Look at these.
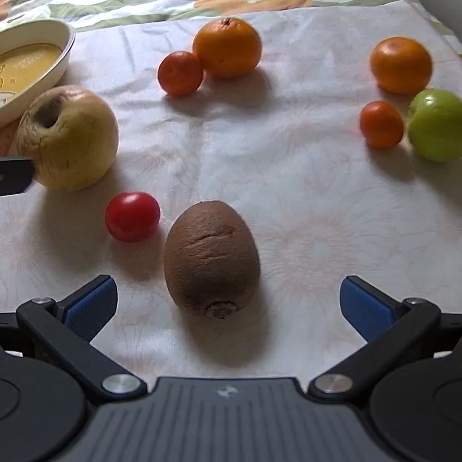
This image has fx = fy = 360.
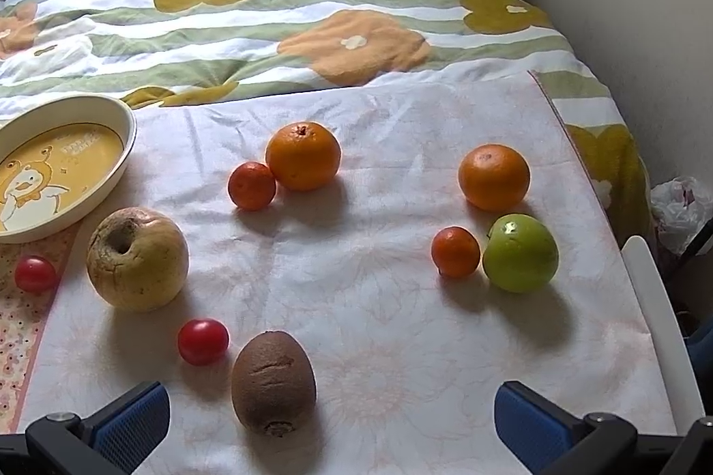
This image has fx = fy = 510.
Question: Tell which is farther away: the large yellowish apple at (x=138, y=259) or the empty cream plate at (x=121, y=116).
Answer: the empty cream plate

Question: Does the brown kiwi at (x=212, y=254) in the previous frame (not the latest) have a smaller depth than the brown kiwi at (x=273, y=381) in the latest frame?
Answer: yes

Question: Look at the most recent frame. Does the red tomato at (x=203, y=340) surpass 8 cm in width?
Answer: no

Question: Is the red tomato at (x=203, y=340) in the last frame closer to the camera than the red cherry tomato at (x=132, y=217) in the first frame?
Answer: no

